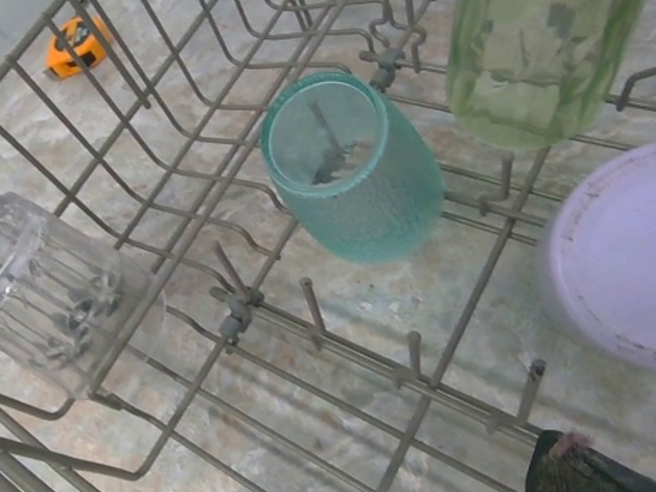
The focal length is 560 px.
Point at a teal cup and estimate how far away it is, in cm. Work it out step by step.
Location: (355, 170)
Endpoints: (294, 214), (408, 121)
Size in pixels = sqrt((408 - 294)**2 + (214 - 121)**2) = 147 px
Physical size ~ 6.3 cm
Distance = focal length * physical size / size in pixels = 560 * 6.3 / 147 = 24.0 cm
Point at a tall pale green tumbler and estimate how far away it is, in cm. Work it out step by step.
Location: (553, 28)
Endpoints: (454, 11), (628, 43)
Size in pixels = sqrt((628 - 454)**2 + (43 - 11)**2) = 177 px
Physical size ~ 7.1 cm
Distance = focal length * physical size / size in pixels = 560 * 7.1 / 177 = 22.5 cm
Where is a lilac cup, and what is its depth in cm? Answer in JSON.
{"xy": [624, 255], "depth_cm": 14.4}
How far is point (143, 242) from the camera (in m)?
0.40
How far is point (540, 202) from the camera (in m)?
0.32
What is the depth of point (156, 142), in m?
0.45
